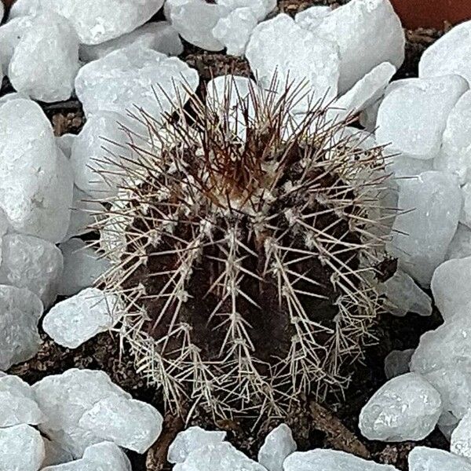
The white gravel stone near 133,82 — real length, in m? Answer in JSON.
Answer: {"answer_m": 0.022}
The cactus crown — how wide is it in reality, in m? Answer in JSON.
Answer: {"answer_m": 0.046}
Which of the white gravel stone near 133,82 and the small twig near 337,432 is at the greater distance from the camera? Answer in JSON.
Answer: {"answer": "white gravel stone"}
